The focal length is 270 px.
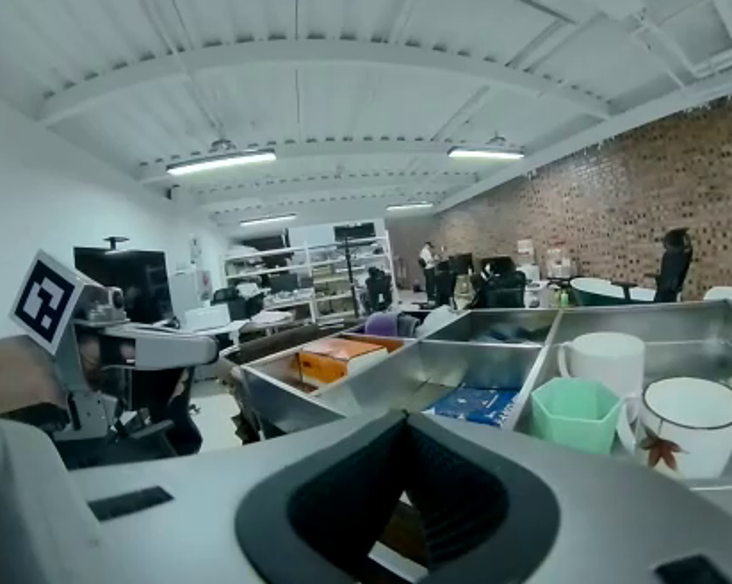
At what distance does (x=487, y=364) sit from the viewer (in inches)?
14.35

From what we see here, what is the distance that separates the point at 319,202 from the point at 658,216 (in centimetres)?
465.6

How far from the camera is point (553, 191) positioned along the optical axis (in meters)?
3.168

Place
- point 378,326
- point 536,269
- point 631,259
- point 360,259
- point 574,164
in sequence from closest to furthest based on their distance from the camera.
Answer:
point 378,326, point 631,259, point 574,164, point 536,269, point 360,259

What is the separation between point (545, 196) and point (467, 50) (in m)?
2.612

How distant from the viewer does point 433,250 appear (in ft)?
15.226

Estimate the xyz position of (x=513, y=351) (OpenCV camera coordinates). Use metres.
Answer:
(0.202, 0.085, 0.331)

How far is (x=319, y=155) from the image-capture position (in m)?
3.218

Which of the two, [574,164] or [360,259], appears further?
[360,259]

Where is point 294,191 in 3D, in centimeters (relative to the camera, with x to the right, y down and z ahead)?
(-114.3, -155.5, 407.0)

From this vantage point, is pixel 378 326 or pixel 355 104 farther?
pixel 355 104

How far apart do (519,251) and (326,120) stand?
11.666ft

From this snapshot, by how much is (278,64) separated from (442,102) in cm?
176.4

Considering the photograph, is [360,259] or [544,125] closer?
[544,125]

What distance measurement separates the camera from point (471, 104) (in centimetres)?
241.5

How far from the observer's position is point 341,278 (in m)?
4.371

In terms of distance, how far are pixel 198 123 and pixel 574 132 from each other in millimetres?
4484

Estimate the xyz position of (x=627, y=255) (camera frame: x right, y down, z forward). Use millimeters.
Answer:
(3085, -419, 2269)

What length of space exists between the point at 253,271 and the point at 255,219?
819 millimetres

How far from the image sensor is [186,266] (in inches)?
142.10

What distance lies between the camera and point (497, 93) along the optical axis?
2172 millimetres

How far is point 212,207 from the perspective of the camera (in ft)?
13.504

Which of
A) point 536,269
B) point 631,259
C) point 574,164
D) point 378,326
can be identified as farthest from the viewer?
point 536,269
